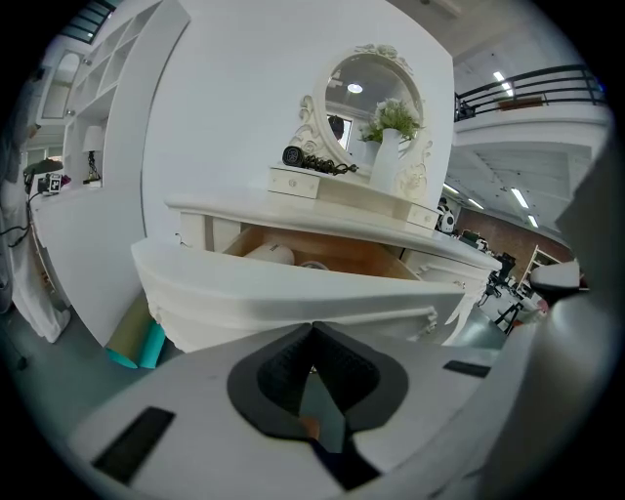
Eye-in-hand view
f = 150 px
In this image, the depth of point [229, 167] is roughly 52.4 cm.
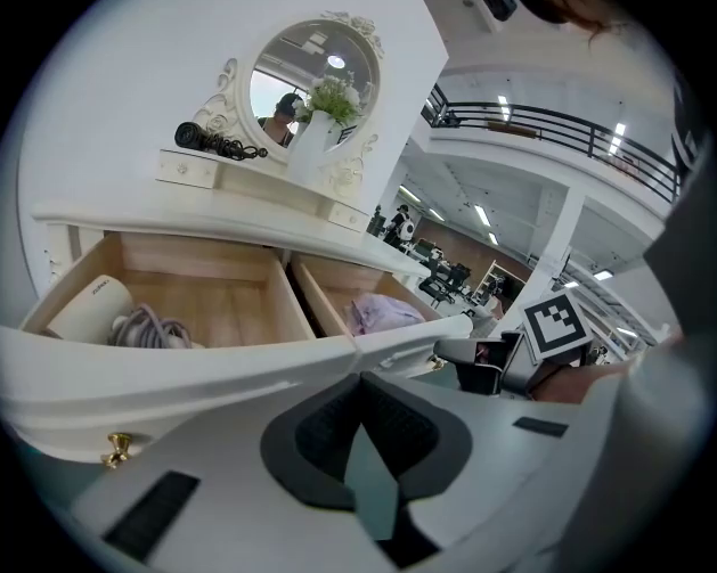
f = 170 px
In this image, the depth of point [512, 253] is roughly 413.0 cm.
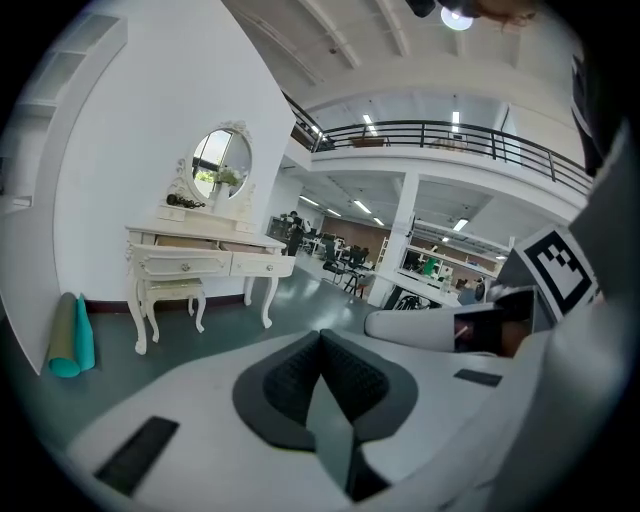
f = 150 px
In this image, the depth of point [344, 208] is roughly 517.9 cm.
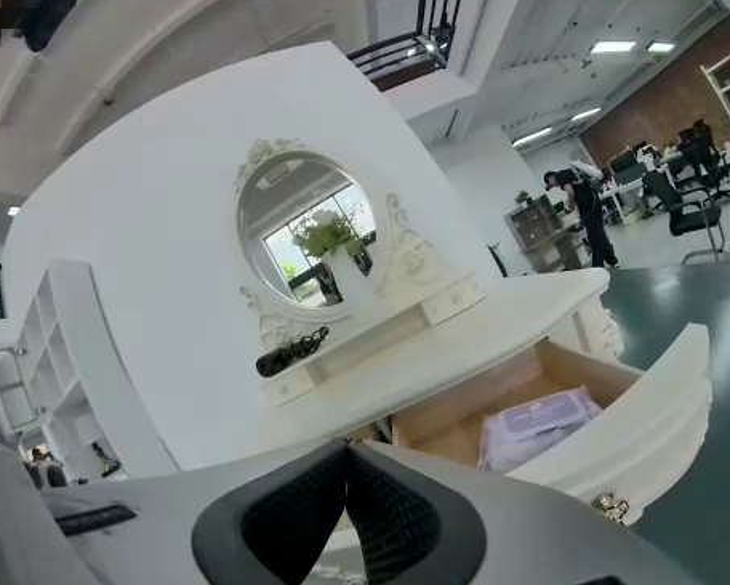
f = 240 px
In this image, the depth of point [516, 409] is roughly 26.2 cm.
